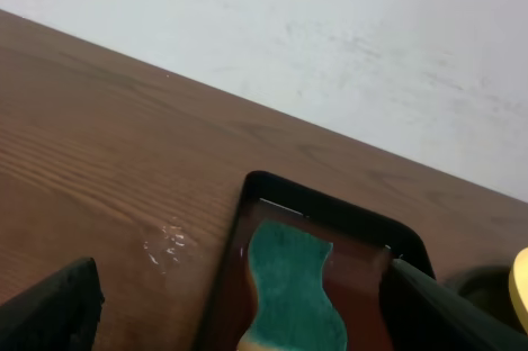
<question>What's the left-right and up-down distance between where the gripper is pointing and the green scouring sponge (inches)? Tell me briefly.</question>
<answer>Shift 1.5 in right and 5.7 in down.</answer>
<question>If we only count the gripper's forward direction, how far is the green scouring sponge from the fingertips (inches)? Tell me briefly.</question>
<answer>About 3.9 in.</answer>
